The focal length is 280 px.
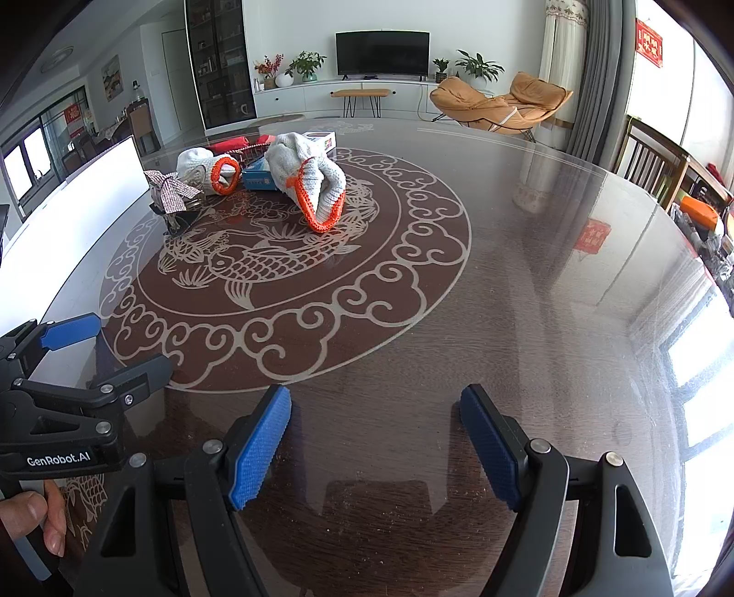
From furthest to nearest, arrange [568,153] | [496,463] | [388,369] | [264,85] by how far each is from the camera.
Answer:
1. [264,85]
2. [568,153]
3. [388,369]
4. [496,463]

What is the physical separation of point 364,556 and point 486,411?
0.074 metres

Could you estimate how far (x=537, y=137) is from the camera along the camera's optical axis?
6.001 ft

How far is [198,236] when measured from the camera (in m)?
0.208

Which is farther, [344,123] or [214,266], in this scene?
[344,123]

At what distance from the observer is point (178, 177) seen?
0.239m

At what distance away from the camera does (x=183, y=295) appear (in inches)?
6.49

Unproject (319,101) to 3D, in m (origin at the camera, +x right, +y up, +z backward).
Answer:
(-0.507, 2.107, -2.169)

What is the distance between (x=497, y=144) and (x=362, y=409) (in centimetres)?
43.7

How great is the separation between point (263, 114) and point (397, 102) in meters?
1.466

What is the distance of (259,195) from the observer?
0.244 m

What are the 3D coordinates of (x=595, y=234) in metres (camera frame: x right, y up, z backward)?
(0.224, 0.080, -0.208)

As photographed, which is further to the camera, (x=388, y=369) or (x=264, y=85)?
(x=264, y=85)

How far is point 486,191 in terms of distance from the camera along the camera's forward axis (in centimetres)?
24.2

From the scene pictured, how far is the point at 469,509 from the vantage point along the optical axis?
0.090 metres

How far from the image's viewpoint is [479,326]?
0.145m

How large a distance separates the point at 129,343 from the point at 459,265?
0.231 metres

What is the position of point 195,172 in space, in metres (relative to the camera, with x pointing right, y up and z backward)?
(-0.180, 0.146, -0.221)

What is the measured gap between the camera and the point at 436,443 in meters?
0.109

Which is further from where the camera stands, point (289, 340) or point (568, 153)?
point (568, 153)

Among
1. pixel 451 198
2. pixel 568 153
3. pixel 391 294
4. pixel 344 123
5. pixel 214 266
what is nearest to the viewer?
pixel 391 294

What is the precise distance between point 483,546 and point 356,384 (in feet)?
0.308

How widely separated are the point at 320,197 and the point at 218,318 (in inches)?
4.28
